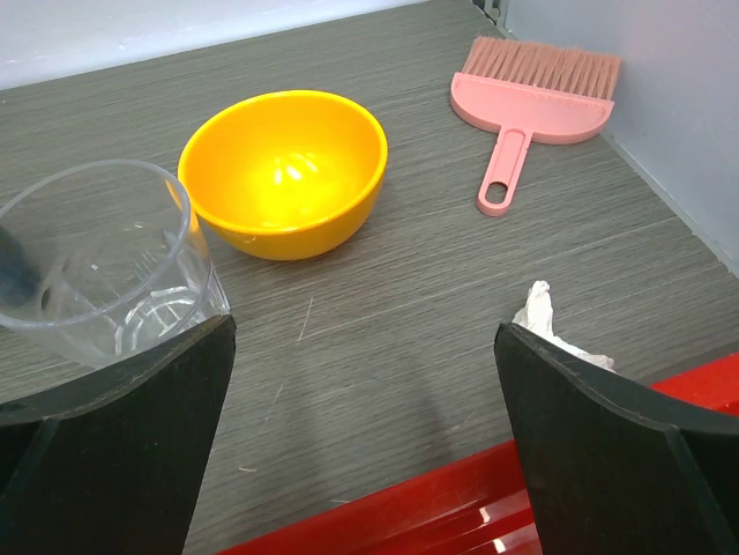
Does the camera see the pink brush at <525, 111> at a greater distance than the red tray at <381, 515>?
Yes
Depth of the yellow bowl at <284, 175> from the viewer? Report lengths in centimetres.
Its depth is about 28.5cm.
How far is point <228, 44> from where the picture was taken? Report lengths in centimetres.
It's roughly 41.7cm from the lens.
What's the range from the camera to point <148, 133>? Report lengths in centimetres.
The camera is 34.7cm from point <148, 133>.
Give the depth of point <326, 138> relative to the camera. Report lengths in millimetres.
That's 278mm.
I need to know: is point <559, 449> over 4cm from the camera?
Yes
